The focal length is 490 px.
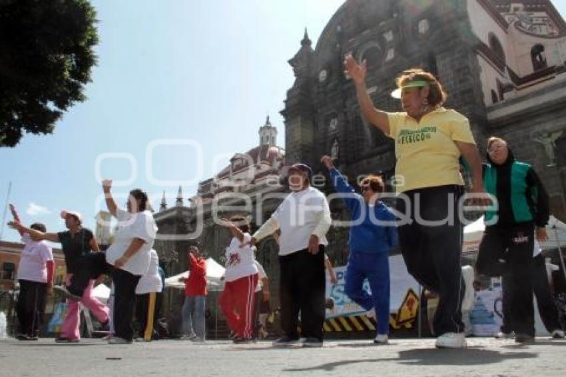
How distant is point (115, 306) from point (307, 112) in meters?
21.1

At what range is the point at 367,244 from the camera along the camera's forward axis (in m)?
5.16

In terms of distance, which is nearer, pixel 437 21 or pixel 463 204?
pixel 463 204

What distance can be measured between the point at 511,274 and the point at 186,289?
6.43 meters

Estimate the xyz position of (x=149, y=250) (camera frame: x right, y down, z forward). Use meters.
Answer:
(-1.49, 0.69, 5.48)

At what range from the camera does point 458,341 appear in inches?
121

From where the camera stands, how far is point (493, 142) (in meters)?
4.79

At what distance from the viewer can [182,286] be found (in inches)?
666

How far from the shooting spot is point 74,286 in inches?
230

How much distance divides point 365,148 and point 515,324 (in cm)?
1867

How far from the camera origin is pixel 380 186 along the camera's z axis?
5477mm

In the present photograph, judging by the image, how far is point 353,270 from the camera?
5238 mm

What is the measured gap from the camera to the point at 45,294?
24.9 ft

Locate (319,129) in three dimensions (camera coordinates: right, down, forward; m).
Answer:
(1.84, -3.00, 24.88)

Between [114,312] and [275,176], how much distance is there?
26.4 metres

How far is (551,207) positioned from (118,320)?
15537 millimetres

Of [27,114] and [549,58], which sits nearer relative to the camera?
[27,114]

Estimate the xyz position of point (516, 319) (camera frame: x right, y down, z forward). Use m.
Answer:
(2.10, 1.18, 4.40)

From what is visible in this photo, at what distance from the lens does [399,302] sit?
400 inches

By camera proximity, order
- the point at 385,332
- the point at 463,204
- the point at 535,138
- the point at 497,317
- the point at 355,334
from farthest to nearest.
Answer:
the point at 535,138
the point at 355,334
the point at 497,317
the point at 385,332
the point at 463,204

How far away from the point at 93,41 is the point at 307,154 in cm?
1630

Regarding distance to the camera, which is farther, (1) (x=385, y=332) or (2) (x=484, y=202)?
(1) (x=385, y=332)

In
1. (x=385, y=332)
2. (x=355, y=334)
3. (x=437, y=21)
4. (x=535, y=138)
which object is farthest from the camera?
(x=437, y=21)
